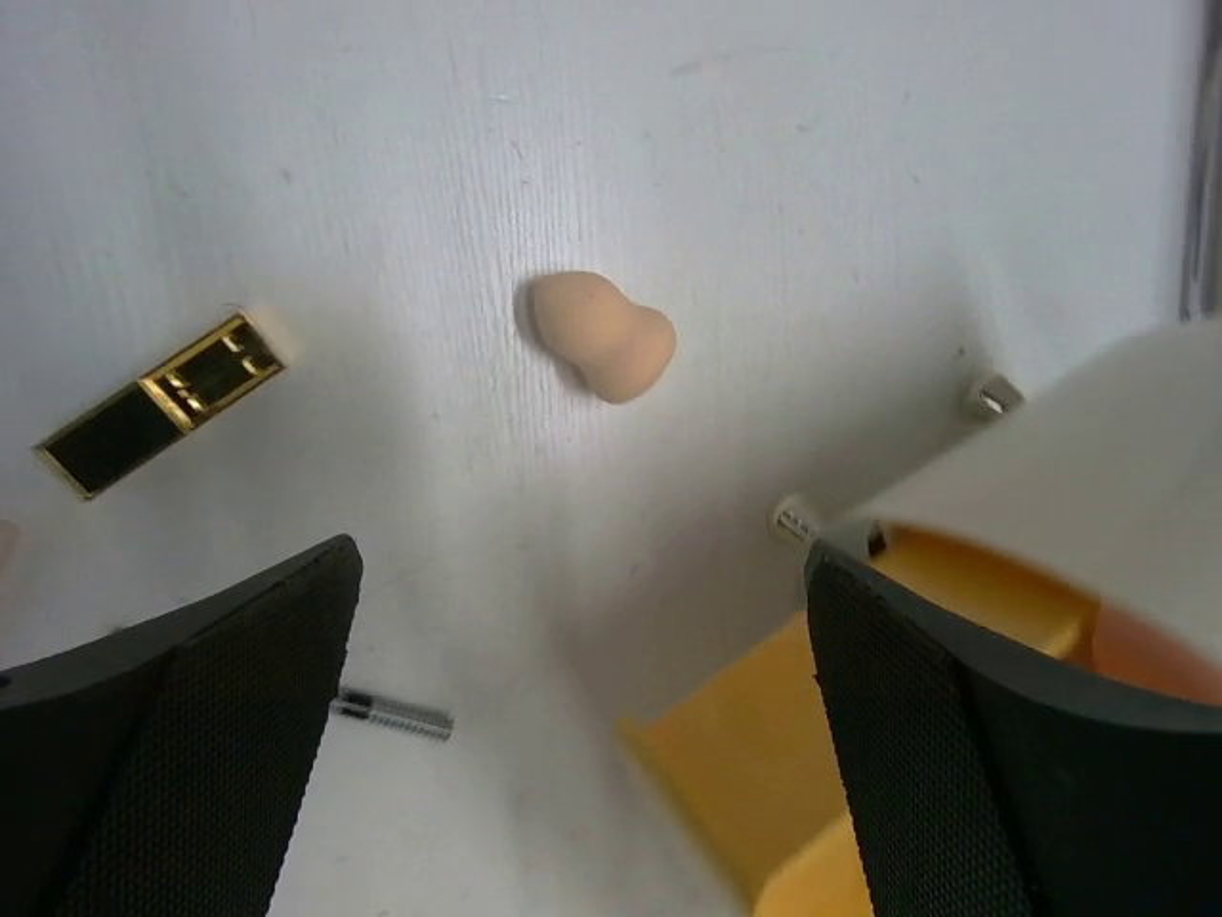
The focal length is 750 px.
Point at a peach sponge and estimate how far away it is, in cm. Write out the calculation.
Pixel: (602, 337)
Opposite edges: (525, 290), (661, 375)
Size in pixels = sqrt((661 - 525)**2 + (375 - 290)**2) = 160 px
Physical size ~ 6.3 cm
Distance = focal length * physical size / size in pixels = 750 * 6.3 / 160 = 29.5 cm
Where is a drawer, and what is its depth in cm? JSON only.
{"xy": [821, 765], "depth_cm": 18.6}
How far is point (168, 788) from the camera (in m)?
0.09
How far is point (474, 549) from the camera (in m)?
0.30
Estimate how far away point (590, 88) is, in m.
0.29
